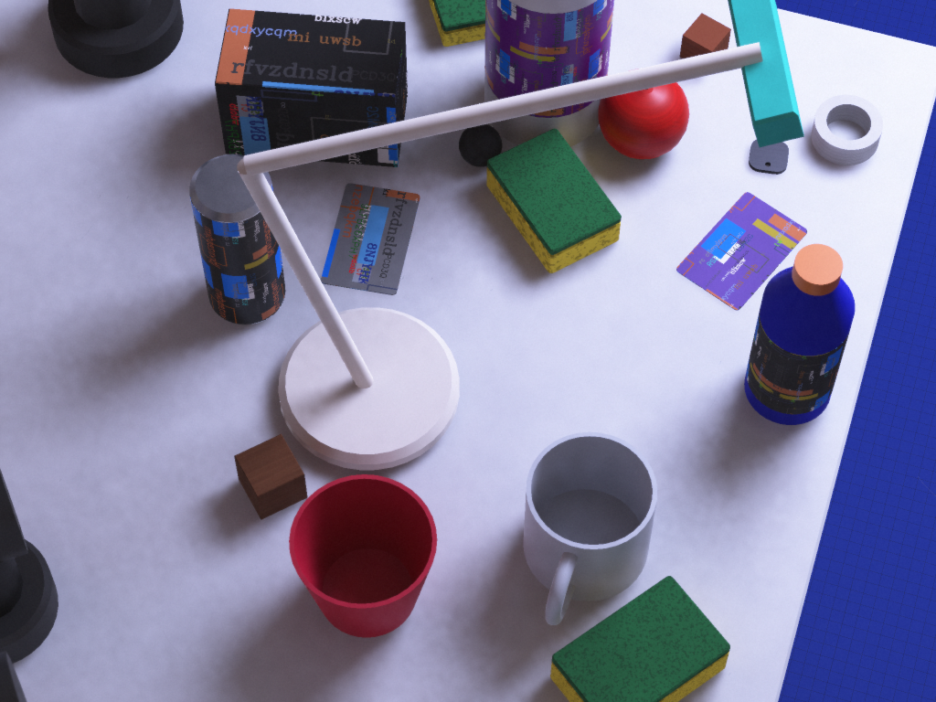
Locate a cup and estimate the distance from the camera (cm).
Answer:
[364,552], 144.9 cm

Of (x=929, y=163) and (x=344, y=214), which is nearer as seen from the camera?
(x=344, y=214)

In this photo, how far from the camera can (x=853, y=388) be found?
4.973ft

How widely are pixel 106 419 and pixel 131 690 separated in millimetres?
196

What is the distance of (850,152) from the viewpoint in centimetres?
159.6

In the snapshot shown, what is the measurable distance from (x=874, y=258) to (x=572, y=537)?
30.7cm

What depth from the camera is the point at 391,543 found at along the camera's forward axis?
143.9 cm

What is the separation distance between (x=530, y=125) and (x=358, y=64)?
5.23 inches

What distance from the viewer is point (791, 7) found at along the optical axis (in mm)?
2544

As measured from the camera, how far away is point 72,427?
4.920 feet

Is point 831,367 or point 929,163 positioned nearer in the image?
point 831,367

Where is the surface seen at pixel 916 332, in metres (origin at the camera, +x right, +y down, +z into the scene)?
(0.464, -0.019, 2.327)

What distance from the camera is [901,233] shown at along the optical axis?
2.39 metres

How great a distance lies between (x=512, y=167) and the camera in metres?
1.57

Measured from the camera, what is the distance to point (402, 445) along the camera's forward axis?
1.47 m

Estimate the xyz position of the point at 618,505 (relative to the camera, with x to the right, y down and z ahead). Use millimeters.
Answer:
(98, 101, 1466)

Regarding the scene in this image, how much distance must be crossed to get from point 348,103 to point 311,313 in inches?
5.79

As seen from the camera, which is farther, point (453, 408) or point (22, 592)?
point (453, 408)
